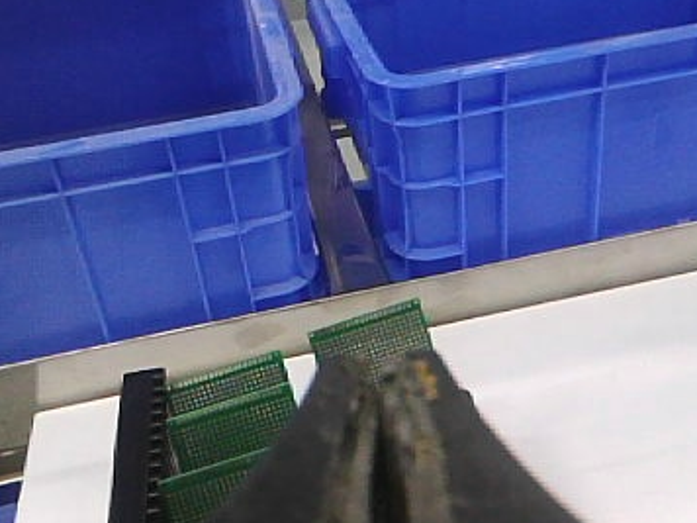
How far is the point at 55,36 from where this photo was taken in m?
0.79

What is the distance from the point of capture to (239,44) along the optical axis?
81.6cm

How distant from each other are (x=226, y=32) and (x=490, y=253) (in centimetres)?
32.5

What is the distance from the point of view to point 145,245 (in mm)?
581

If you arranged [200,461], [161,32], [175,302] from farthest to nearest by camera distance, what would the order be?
1. [161,32]
2. [175,302]
3. [200,461]

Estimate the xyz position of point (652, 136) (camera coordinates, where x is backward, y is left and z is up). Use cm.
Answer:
(-61.1, -19.6, 8.1)

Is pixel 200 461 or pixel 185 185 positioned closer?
pixel 200 461

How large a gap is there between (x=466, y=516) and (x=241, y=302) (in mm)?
549

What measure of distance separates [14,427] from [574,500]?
1.170 ft

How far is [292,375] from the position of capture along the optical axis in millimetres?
618

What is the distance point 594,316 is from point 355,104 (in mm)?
223

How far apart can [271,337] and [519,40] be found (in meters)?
0.41

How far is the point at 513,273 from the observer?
0.64 metres

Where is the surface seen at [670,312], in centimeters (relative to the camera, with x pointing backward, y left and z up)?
(-62.4, -21.0, -3.3)

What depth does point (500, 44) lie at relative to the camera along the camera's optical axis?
0.88 meters

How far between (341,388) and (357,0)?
75.5 cm

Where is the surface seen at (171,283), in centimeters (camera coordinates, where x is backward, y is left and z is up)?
(-60.3, 11.0, -1.3)

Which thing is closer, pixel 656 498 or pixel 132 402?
pixel 132 402

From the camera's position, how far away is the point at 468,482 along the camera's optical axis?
8.6 cm

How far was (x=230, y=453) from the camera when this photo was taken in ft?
1.49

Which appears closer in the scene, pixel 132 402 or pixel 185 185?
pixel 132 402

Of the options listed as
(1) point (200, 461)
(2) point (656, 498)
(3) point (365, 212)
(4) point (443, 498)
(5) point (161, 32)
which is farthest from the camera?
(5) point (161, 32)

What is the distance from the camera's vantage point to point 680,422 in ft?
1.76
